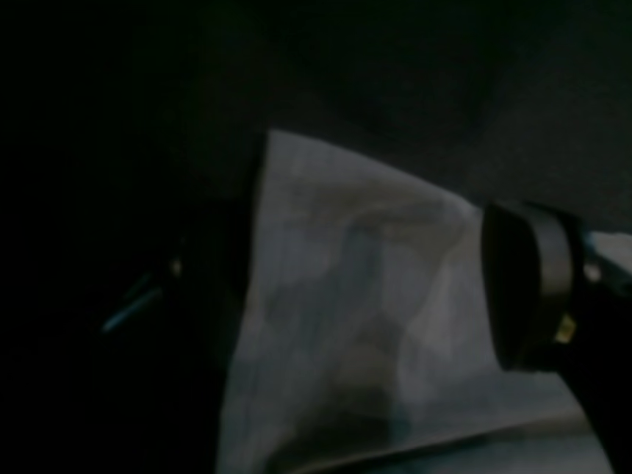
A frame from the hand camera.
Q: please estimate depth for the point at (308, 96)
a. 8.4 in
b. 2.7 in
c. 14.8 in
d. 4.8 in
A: d
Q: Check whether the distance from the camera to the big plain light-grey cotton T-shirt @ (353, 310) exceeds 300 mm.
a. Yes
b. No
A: b
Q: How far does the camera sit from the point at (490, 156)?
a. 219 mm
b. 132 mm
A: b
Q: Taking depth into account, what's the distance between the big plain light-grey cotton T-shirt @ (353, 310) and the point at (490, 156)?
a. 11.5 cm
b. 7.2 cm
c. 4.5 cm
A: b
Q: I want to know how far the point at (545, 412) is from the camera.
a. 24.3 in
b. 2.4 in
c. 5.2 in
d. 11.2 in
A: c
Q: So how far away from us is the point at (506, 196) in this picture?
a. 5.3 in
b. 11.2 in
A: a
